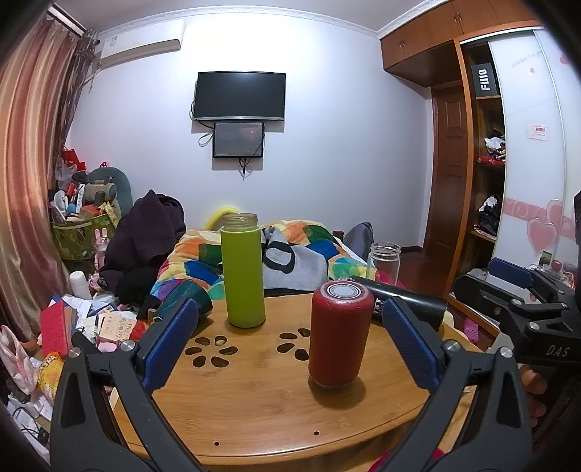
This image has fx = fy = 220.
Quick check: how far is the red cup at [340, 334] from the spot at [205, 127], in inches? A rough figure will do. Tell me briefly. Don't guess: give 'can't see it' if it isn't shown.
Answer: About 73 inches, straight-line.
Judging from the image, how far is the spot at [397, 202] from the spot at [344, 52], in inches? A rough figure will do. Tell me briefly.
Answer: Somewhere around 66 inches.
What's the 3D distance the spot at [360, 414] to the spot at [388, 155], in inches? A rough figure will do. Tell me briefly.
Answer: Best guess: 90 inches.
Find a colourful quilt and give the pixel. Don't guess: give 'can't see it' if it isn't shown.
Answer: [317, 232]
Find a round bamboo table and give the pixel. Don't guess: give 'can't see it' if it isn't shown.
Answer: [254, 406]
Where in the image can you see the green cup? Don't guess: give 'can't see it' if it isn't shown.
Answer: [242, 270]
